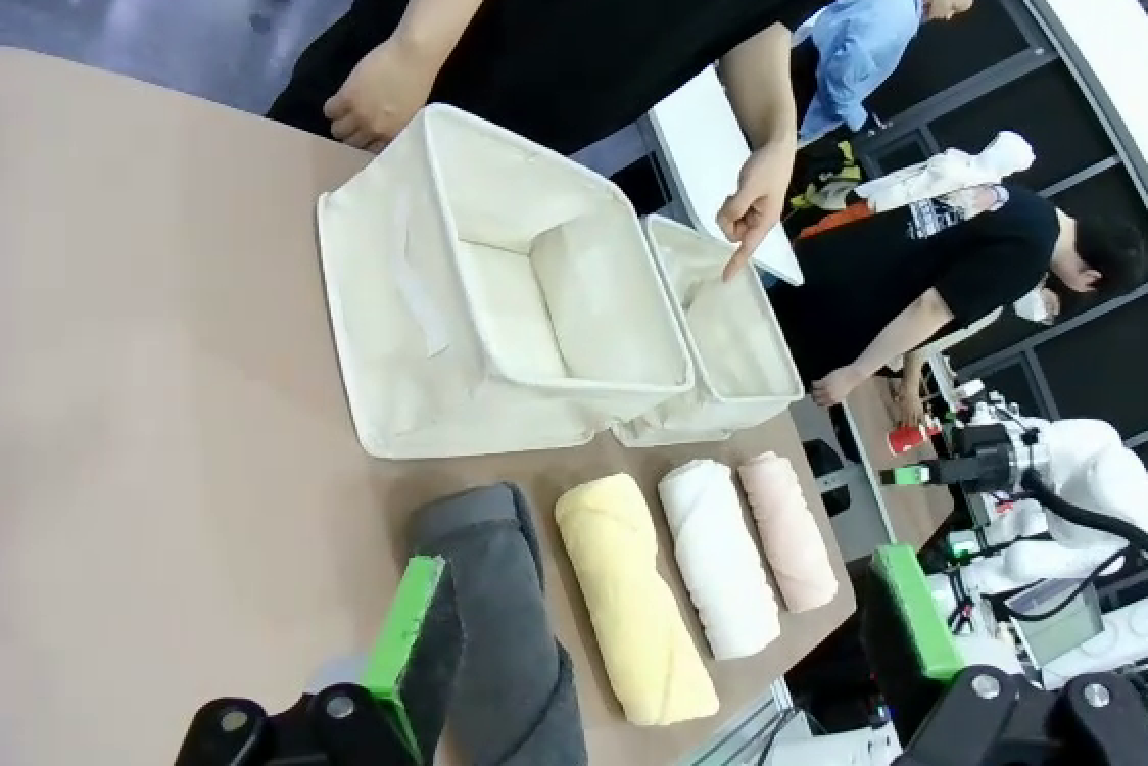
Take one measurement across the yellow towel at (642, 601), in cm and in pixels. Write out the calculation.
Real span ≈ 7.2 cm
Edge pixels: (590, 620), (671, 591)
Span in the image = √((671 - 590)² + (620 - 591)²) = 86 px
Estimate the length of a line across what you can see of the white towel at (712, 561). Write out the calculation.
Real span ≈ 8.1 cm
Edge pixels: (681, 572), (754, 547)
Span in the image = √((754 - 681)² + (572 - 547)²) = 77 px
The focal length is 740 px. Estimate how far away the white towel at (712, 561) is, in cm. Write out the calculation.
Depth = focal length · real span / span in the image = 740 · 8.1 / 77 = 77.8 cm
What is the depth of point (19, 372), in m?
0.286
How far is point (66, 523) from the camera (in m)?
0.285
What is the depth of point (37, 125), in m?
0.329
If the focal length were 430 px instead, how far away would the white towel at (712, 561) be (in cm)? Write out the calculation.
Depth = focal length · real span / span in the image = 430 · 8.1 / 77 = 45.2 cm
